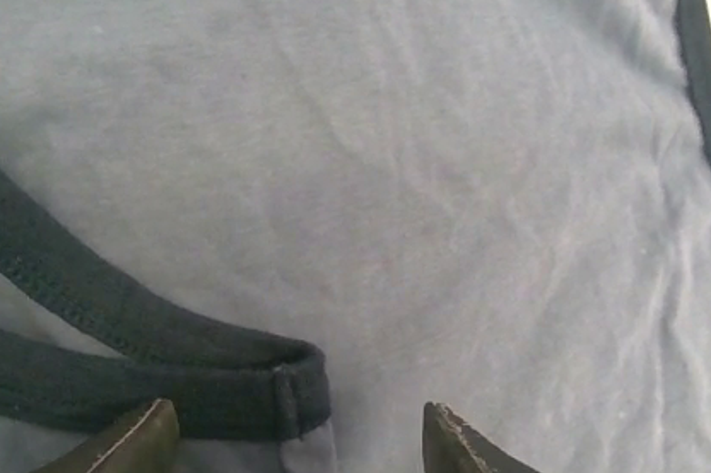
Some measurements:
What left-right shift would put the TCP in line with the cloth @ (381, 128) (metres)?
That's 0.022 m to the right.

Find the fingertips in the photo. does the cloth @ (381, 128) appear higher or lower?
The cloth @ (381, 128) is higher in the photo.

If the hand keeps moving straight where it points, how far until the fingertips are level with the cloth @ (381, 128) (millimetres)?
Looks like 74 mm.

